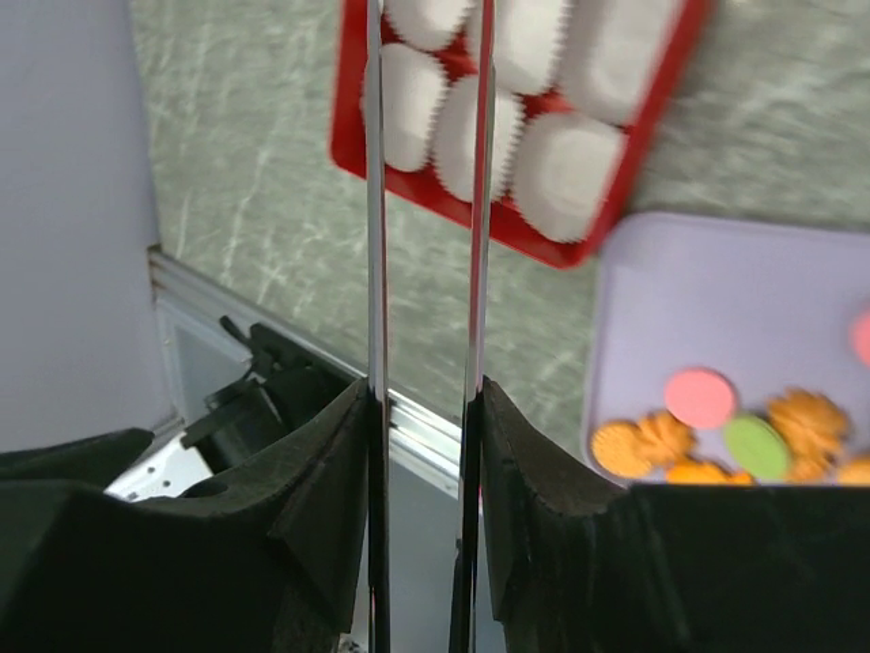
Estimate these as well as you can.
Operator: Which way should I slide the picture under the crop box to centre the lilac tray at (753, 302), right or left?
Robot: left
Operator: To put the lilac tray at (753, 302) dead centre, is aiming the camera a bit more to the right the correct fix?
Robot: yes
